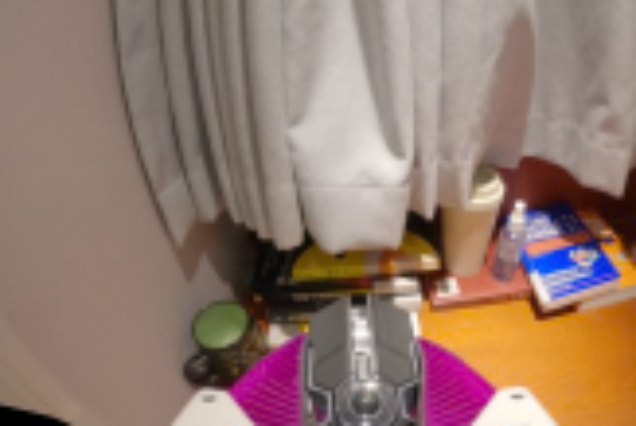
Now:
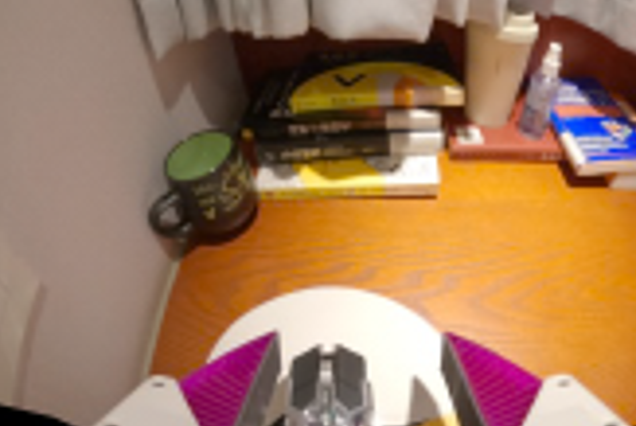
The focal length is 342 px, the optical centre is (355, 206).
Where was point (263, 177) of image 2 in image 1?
[273, 334]
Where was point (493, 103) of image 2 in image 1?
[467, 257]
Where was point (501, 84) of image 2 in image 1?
[472, 243]
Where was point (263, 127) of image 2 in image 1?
[271, 293]
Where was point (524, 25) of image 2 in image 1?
[490, 193]
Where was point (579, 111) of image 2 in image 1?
[548, 245]
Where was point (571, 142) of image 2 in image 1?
[538, 282]
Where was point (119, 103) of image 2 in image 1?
[152, 287]
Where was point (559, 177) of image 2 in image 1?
[529, 312]
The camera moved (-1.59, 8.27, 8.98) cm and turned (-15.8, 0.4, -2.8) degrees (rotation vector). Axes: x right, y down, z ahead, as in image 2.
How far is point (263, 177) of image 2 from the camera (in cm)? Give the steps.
Match in image 1: (273, 334)
Lens distortion: too large to triangulate
Estimated depth ≈ 40.4 cm
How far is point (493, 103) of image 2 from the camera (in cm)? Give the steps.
Match in image 1: (467, 257)
Lens distortion: too large to triangulate
Estimated depth ≈ 40.4 cm
